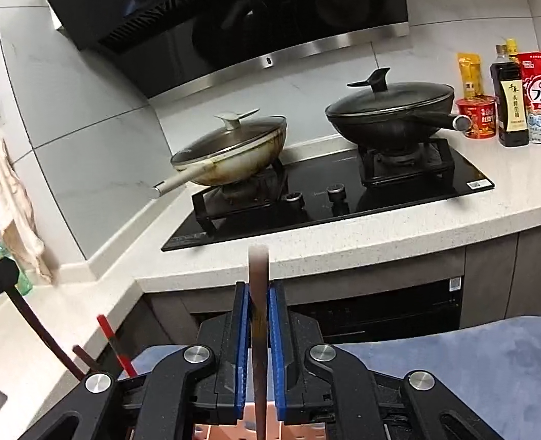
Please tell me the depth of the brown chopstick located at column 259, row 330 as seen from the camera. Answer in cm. 11.5 centimetres.
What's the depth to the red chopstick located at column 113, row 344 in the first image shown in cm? 23.4 centimetres.
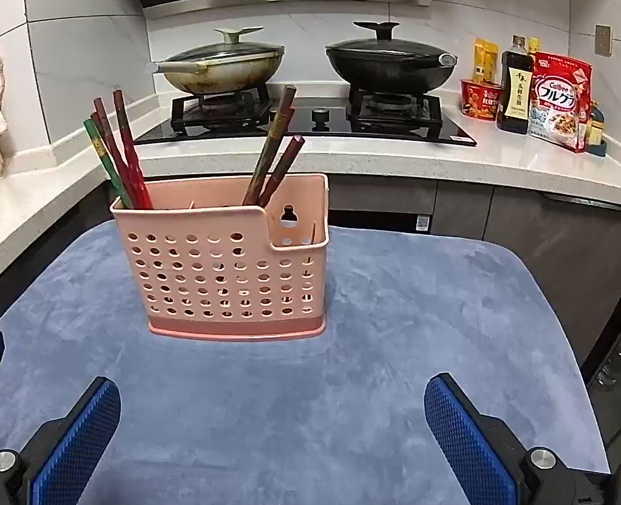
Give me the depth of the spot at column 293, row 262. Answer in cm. 31.5 centimetres.
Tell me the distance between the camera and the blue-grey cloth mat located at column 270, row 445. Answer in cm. 26.3 centimetres.
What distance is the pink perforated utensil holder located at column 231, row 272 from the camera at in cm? 31.5 centimetres.
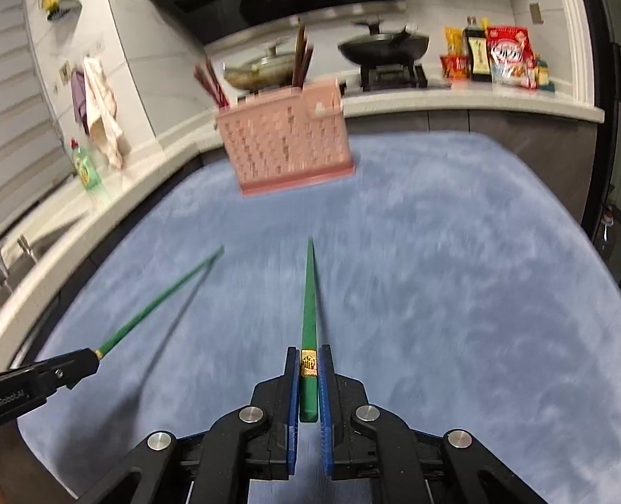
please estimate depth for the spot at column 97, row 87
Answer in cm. 68.2 centimetres.
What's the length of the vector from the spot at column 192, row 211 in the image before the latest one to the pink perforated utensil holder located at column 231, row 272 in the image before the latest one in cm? 6.5 centimetres.
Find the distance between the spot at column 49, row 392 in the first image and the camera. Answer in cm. 37.0 centimetres.
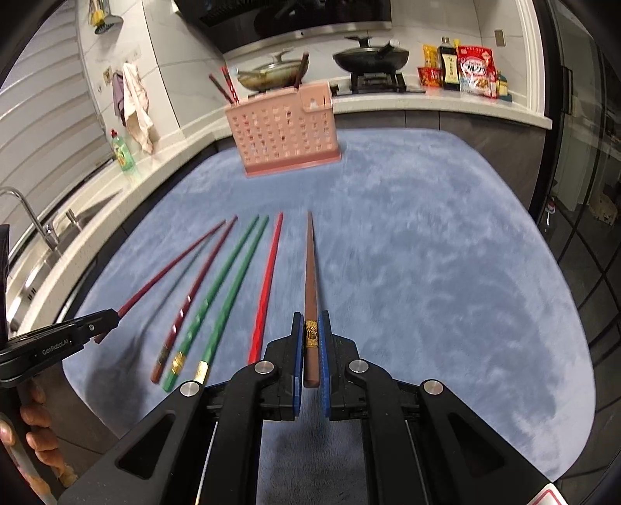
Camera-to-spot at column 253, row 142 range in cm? 38.3 centimetres.
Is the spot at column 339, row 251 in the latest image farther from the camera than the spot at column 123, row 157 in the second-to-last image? Nope.
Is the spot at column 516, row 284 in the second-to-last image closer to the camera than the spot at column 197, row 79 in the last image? Yep.
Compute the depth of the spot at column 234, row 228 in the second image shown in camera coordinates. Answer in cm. 29.0 centimetres.
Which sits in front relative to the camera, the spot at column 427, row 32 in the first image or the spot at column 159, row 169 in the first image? The spot at column 427, row 32 in the first image.
